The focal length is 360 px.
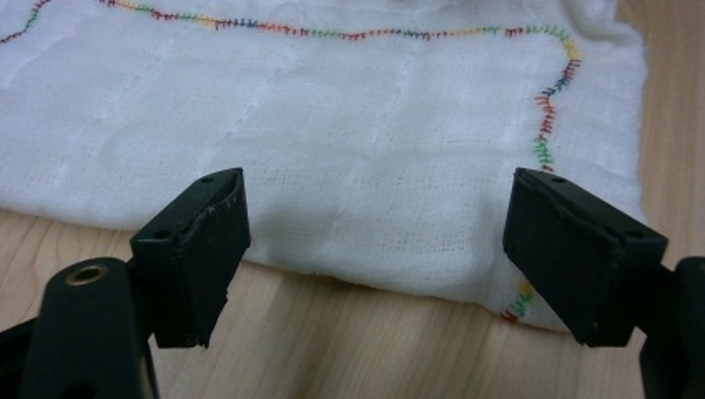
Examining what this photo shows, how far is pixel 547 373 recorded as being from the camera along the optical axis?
0.102 metres

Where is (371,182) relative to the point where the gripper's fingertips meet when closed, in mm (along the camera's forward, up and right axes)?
(6, 8, -4)

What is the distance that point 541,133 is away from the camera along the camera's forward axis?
12.4 cm

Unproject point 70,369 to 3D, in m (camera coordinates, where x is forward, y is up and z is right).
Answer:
(0.047, -0.022, -0.037)

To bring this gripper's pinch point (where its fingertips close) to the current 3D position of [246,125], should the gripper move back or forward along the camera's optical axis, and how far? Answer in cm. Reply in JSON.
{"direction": "forward", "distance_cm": 2.2}

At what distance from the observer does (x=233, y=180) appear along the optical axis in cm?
9.1

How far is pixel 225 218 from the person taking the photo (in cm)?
8.4

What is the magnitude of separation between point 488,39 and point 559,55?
28 millimetres

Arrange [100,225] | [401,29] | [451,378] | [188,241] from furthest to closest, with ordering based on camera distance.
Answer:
[401,29], [100,225], [451,378], [188,241]

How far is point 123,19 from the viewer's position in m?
0.162

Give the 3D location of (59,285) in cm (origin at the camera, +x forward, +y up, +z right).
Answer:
(6.2, -1.5, -5.1)

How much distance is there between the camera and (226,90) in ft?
0.468

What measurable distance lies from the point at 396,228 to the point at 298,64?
0.273 ft

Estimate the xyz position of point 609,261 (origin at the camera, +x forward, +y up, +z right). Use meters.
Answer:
(0.067, -0.012, 0.048)

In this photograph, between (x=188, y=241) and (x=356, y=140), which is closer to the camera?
(x=188, y=241)

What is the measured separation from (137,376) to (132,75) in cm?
14.0

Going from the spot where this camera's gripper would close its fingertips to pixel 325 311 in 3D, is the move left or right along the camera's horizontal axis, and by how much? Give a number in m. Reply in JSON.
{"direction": "left", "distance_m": 0.018}

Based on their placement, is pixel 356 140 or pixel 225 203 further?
pixel 356 140

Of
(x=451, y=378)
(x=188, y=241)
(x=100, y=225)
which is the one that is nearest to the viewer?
(x=188, y=241)

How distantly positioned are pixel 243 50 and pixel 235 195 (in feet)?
0.299

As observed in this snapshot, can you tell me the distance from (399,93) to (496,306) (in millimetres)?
82

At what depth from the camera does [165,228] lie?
0.224 ft

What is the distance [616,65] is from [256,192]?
14.2 centimetres

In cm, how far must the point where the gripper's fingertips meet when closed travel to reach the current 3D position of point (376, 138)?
2.9

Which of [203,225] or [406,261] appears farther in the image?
[406,261]

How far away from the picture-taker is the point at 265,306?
11.3cm

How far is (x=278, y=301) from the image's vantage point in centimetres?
11.3
